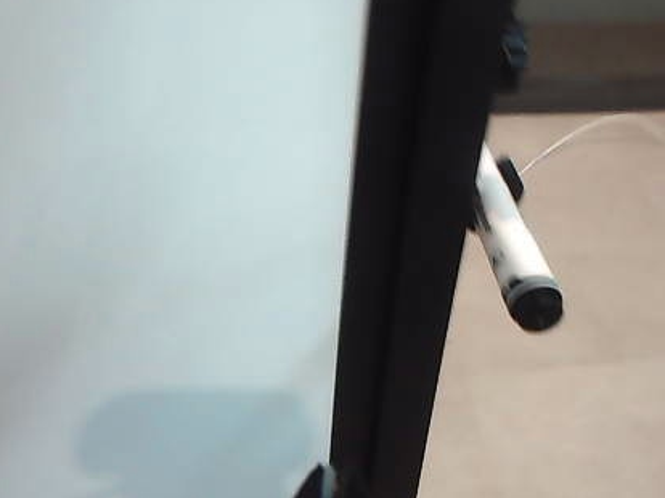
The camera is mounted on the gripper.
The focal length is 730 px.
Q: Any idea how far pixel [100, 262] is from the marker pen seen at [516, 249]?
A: 5 in
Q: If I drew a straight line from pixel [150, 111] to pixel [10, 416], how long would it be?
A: 5 in
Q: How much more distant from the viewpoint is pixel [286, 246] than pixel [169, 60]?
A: 2 in
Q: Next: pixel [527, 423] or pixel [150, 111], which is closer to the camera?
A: Pixel [150, 111]
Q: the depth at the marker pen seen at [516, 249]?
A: 8 in
